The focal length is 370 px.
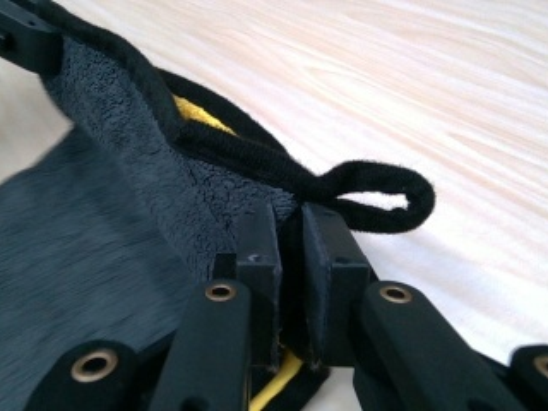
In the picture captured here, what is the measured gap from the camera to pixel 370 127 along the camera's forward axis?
0.21 meters

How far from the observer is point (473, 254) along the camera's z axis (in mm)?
166

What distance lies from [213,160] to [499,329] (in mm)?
127

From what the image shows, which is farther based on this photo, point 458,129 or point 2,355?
point 458,129

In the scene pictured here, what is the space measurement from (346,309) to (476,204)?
135mm

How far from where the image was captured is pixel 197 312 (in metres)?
0.06

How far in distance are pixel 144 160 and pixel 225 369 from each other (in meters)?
0.11

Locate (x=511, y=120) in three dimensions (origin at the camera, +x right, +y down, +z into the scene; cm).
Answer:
(12.7, -4.6, 20.7)

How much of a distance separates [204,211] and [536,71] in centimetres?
22.1

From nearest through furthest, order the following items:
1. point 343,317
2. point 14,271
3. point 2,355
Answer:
point 343,317
point 2,355
point 14,271

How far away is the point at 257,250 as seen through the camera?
2.98 inches

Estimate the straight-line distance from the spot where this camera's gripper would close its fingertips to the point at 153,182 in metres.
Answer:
0.06

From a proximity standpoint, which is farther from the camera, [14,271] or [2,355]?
[14,271]

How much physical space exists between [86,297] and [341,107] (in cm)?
17.3

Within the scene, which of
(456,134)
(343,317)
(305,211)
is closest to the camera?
(343,317)

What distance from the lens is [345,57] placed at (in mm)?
251

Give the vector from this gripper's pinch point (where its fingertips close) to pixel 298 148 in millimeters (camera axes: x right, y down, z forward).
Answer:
(12, -38, 96)

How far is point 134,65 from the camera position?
14.2 centimetres

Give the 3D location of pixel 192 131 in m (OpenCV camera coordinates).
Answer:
(-0.024, -0.021, 0.106)

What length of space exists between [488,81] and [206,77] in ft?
0.57

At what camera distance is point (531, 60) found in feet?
0.76

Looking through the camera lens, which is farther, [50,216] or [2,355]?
[50,216]

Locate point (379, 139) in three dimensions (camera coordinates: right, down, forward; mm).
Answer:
(57, -36, 208)

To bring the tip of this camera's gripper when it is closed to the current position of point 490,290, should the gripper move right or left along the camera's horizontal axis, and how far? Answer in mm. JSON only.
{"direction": "right", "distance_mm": 87}

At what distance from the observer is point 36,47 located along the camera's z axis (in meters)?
0.15

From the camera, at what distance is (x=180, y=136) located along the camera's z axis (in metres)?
0.11

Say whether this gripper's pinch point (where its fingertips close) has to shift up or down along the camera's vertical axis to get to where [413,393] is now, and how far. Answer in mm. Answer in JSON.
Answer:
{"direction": "down", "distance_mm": 18}
